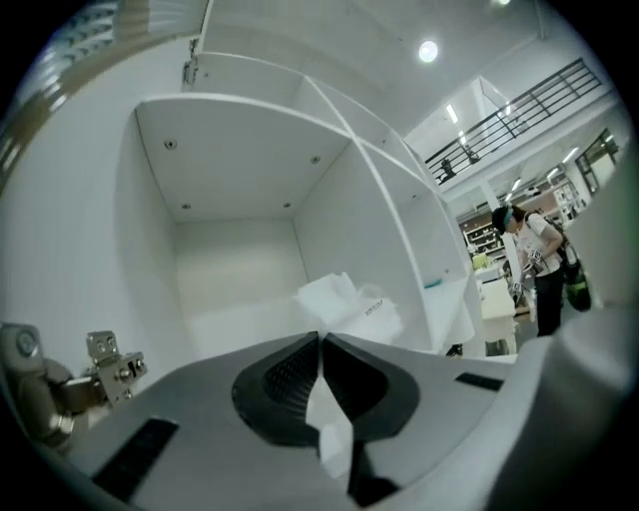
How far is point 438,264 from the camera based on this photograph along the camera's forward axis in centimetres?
44.0

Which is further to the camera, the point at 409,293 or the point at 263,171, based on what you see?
the point at 263,171

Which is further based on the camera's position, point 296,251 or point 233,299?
point 296,251

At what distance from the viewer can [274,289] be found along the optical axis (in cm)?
31.1

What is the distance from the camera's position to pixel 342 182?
227mm

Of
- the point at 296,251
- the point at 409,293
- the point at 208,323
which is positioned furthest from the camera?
the point at 296,251

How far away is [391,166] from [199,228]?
1.400 feet

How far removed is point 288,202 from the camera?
31.7 centimetres

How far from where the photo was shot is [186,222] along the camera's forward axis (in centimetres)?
24.8

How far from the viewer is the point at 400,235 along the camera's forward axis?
0.169 m

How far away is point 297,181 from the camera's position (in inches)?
10.30

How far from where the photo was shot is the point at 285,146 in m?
0.182

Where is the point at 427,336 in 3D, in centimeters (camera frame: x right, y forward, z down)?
(13.3, 14.8, 9.9)

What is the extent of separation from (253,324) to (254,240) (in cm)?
17.9

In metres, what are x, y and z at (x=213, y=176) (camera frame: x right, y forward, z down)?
(-0.161, 0.186, -0.122)

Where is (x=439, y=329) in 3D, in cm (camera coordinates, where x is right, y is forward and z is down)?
(18.1, 17.8, 11.1)

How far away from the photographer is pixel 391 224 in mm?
175

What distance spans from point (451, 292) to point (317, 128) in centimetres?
46.0

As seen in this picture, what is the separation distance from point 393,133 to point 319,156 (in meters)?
0.525

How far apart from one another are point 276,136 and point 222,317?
1.018 ft

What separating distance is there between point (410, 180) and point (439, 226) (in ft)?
0.662

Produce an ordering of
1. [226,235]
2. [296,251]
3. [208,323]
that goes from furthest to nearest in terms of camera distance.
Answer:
[296,251]
[226,235]
[208,323]

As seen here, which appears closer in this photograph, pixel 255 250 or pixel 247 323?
pixel 247 323
